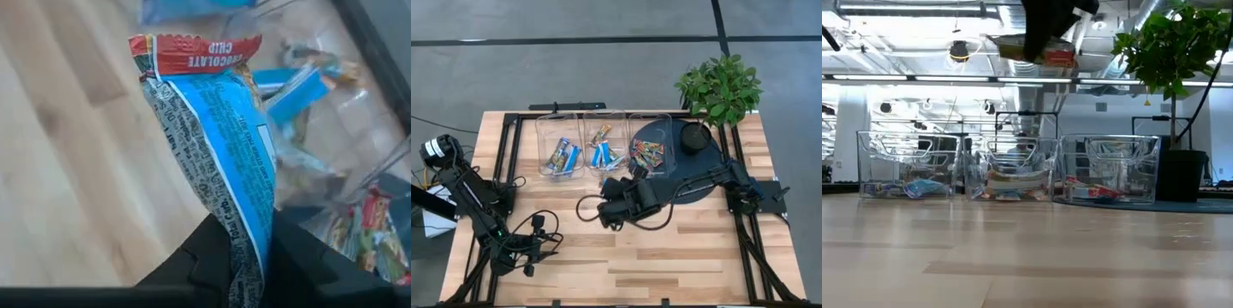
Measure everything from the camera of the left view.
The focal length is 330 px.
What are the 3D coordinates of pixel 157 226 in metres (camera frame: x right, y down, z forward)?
(-0.042, 0.064, 0.290)

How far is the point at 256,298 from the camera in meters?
0.080

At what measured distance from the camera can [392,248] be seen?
353mm

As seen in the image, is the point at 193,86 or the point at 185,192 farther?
the point at 185,192

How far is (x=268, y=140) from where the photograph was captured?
0.096 meters

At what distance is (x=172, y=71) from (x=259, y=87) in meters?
0.259

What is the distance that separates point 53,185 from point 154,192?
83 millimetres

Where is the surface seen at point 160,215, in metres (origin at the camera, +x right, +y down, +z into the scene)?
(-0.040, 0.055, 0.294)

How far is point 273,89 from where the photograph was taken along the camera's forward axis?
0.339 meters

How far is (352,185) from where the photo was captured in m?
0.378

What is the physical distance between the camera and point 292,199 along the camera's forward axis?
1.136 ft

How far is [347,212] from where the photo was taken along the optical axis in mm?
350

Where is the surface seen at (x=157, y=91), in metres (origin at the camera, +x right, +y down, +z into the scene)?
(-0.013, -0.017, 0.089)

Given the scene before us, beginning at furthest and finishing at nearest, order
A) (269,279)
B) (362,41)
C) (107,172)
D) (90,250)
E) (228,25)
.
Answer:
1. (362,41)
2. (228,25)
3. (107,172)
4. (90,250)
5. (269,279)

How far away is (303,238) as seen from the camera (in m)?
0.080

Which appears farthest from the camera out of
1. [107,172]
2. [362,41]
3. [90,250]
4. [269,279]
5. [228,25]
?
[362,41]

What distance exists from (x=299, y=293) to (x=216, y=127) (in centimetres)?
4.4

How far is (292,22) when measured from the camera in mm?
420

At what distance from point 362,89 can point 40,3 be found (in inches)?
15.12

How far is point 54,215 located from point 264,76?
0.240 m

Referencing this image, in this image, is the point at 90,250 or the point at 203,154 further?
the point at 90,250

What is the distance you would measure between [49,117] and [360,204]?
12.72 inches

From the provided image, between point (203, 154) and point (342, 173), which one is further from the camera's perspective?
point (342, 173)
